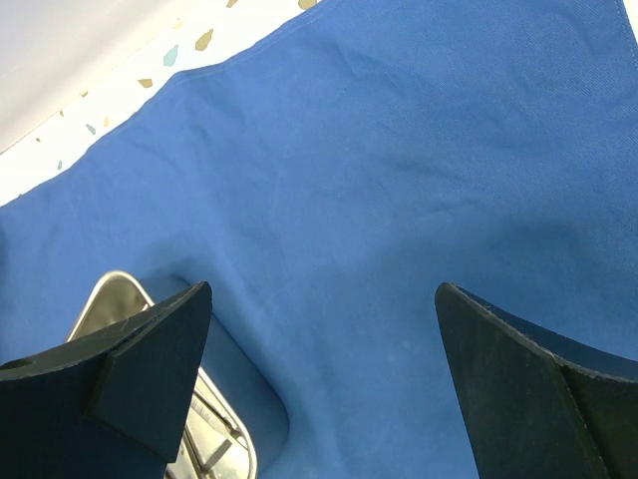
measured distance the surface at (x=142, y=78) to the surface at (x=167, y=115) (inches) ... 2.0
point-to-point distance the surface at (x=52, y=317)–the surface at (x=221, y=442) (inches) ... 8.1
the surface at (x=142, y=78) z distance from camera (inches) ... 11.5
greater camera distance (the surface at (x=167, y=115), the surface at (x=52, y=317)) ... surface at (x=52, y=317)
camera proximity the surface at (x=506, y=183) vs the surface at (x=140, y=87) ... surface at (x=506, y=183)
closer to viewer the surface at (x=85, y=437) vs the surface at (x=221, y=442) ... surface at (x=85, y=437)
